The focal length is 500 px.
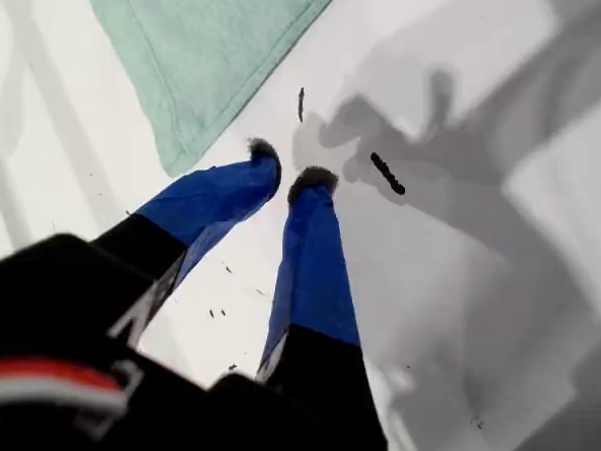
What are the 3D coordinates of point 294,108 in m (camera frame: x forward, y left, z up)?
(0.191, 0.002, 0.045)

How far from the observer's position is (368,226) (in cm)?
18.4

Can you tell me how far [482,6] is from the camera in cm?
13.6

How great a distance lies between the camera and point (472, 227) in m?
0.157

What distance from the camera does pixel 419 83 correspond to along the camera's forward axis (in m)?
0.154

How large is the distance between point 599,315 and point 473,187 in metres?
0.049

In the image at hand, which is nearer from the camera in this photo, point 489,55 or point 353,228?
point 489,55

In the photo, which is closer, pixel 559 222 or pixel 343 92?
pixel 559 222

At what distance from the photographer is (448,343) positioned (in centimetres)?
17.6

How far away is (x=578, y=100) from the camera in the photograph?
5.02 inches

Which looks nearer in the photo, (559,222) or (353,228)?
(559,222)

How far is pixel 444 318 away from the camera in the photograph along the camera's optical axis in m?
0.174

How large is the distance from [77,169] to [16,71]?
100 mm

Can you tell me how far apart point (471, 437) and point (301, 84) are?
0.142 m

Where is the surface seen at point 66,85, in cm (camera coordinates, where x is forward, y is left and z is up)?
(32.1, 15.1, 9.0)

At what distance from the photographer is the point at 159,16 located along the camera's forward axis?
0.752ft

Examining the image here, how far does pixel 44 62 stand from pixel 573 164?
33.0cm

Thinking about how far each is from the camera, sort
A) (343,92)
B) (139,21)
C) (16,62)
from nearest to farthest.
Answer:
(343,92), (139,21), (16,62)

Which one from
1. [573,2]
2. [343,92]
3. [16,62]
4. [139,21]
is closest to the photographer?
[573,2]

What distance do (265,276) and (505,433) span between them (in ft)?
0.385

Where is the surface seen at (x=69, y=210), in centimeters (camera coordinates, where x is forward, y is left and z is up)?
(37.1, 17.2, 1.1)

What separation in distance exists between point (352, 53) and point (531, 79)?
5.8 cm

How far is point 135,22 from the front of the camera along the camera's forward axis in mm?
245
